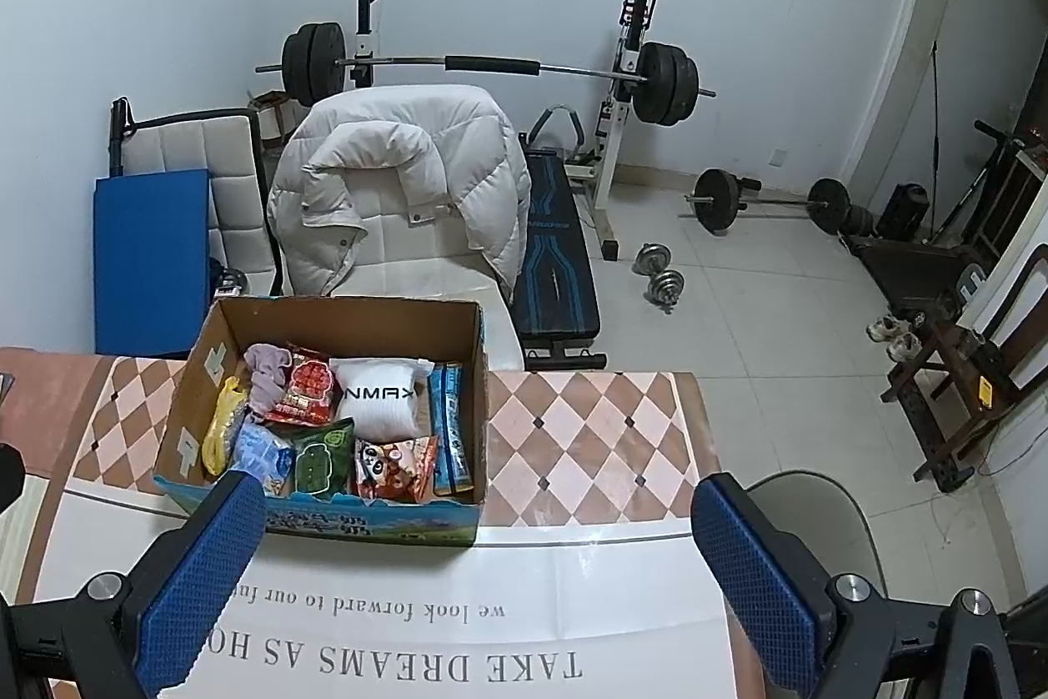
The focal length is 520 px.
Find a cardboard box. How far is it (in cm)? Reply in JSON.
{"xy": [481, 397], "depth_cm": 52.7}
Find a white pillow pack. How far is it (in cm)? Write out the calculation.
Position in the image: (377, 405)
Opposite edges: (380, 359), (380, 442)
Size in pixels = 442 − 359 = 83 px
Real size ≈ 9.5 cm
Distance from the camera = focal length × real size / size in pixels = 520 × 9.5 / 83 = 59.5 cm
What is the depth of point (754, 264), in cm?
200.9
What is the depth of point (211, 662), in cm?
38.9
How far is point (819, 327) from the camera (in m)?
1.778
